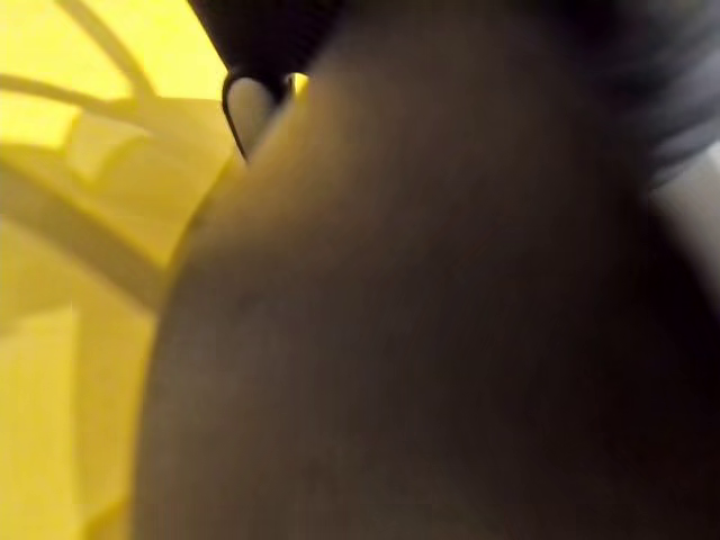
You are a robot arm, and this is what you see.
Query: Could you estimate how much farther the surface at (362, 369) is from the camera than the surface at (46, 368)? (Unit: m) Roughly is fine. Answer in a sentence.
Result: The gap is 0.03 metres.
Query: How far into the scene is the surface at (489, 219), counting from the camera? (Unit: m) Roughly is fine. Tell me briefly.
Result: 0.08 metres.
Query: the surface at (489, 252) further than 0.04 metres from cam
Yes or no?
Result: yes
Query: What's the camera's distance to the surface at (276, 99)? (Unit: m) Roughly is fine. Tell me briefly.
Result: 0.07 metres.
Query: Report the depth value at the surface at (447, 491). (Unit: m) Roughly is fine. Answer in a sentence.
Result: It's about 0.06 metres away.
